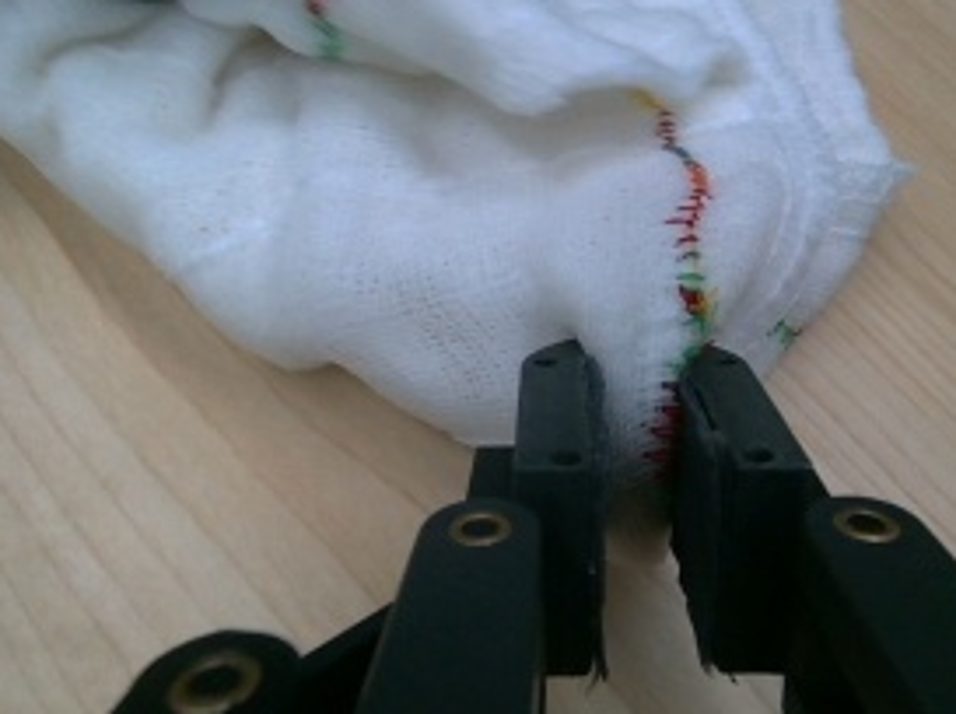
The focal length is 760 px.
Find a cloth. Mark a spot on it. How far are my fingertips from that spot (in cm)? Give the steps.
Where the fingertips would meet: pixel (626, 394), depth: about 11.2 cm
Cloth: pixel (404, 229), depth: about 9.6 cm
Forward = object depth - fingertip depth = 9.6 - 11.2 = -1.6 cm
Right of the fingertips: about -2.9 cm
Down from the fingertips: about -2.2 cm
Distance = sqrt(forward^2 + right^2 + down^2) = sqrt((-1.6)^2 + (-2.9)^2 + (-2.2)^2) = 4.0 cm
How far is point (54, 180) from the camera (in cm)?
10.6
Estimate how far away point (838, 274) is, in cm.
13.3
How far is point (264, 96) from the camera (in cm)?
11.3
